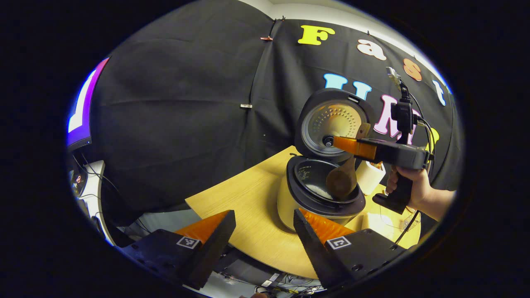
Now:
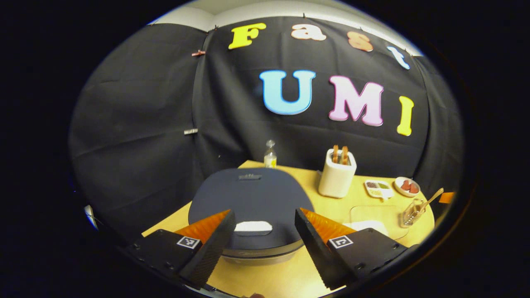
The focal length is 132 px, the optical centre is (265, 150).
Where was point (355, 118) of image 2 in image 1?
[392, 135]
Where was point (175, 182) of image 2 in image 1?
[216, 150]
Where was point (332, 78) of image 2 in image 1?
[383, 96]
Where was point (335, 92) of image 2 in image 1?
[383, 109]
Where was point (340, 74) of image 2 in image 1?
[391, 94]
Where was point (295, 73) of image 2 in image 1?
[354, 83]
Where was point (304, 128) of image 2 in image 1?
hidden
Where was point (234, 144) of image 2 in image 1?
[284, 128]
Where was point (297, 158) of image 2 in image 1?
hidden
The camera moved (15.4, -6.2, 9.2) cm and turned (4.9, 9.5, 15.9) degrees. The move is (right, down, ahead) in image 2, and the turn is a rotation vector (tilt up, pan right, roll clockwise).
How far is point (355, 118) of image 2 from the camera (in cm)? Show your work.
Same point in image 1: (392, 135)
Lens distortion: too large to triangulate
Estimated depth ≈ 60.2 cm
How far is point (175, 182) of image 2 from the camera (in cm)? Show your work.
Same point in image 1: (216, 150)
Lens distortion: too large to triangulate
Estimated depth ≈ 72.1 cm
